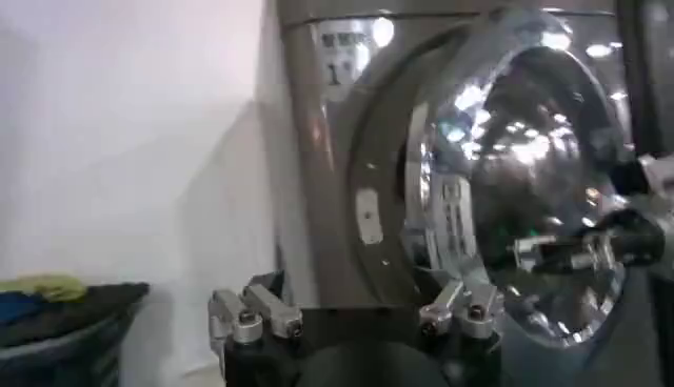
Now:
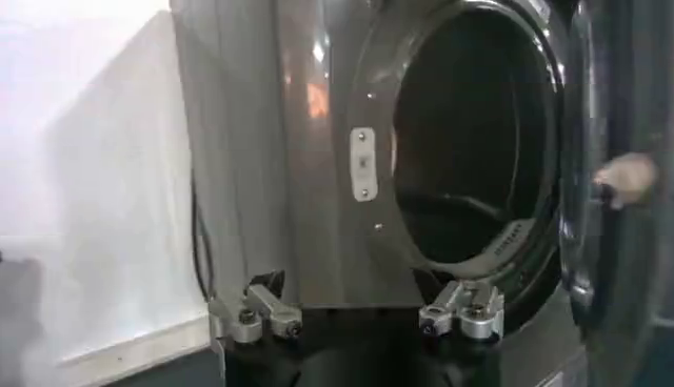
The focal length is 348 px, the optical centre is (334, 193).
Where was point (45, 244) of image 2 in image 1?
[174, 282]
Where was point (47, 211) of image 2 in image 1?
[176, 258]
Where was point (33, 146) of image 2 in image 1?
[168, 211]
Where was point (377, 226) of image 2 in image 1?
[384, 263]
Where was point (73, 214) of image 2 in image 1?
[192, 259]
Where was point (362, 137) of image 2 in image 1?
[363, 198]
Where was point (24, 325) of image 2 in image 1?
[162, 343]
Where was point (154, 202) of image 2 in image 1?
[247, 249]
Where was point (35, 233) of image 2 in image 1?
[168, 275]
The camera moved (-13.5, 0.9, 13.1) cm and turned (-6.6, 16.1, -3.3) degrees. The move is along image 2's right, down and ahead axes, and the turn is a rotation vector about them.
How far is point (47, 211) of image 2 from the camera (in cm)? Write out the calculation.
In image 1: (176, 258)
Lens distortion: small
Without the rotation = (176, 258) rotated by (6.6, -16.1, 3.3) degrees = (37, 212)
Parallax in x = 37 - 47 = -10 px
Pixels from centre = 37 - 334 = -297 px
Depth = (focal length * move right - pixels from centre * move ahead) / parallax = (348 * (-13.5) - (-297) * 13.1) / (-10) = (-4698 - (-3890.7)) / (-10) = -807.3 / (-10) = 80.7 cm
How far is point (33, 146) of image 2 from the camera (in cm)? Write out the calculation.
In image 1: (168, 211)
Lens distortion: small
Without the rotation = (168, 211) rotated by (6.6, -16.1, 3.3) degrees = (25, 155)
Parallax in y = 155 - 146 = 9 px, too small to triangulate
Estimated depth ~ 79.6 cm
